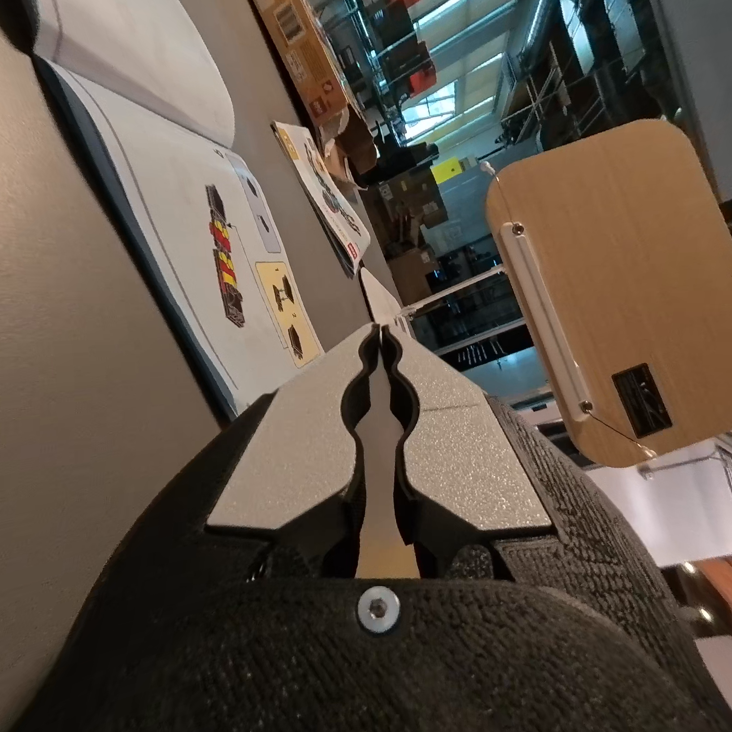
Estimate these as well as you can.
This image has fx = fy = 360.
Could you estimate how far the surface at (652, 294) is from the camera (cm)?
The surface at (652, 294) sits about 36.6 cm away.
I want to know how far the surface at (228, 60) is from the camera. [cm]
About 25.8 cm from the camera.
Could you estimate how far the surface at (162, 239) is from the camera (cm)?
Approximately 13.3 cm.
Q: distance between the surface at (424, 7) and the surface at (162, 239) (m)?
5.903 m
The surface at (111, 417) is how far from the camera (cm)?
About 10.1 cm from the camera.
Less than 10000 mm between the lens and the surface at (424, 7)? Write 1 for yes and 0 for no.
1
